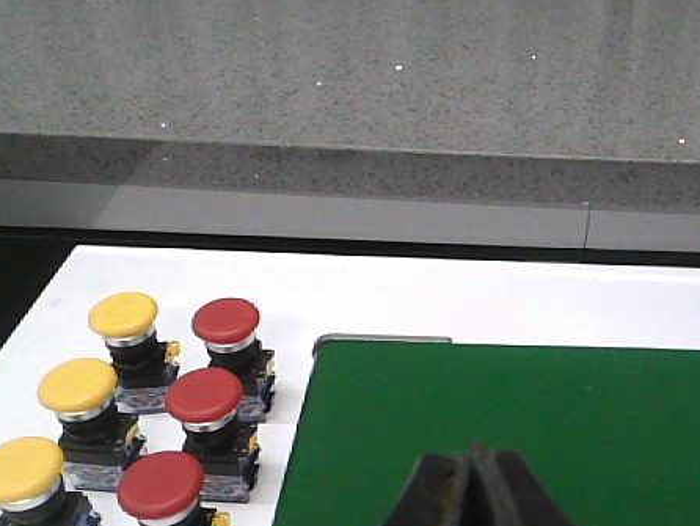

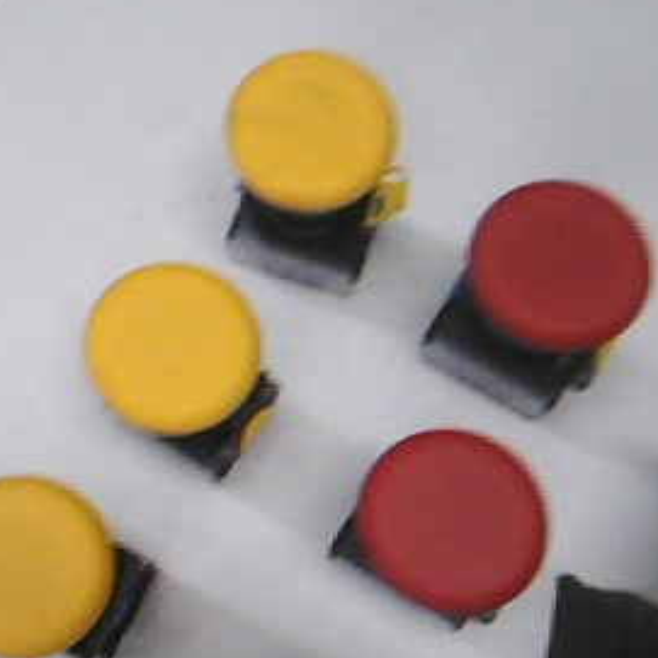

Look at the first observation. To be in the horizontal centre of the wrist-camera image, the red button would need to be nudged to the right.
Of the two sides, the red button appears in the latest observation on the right.
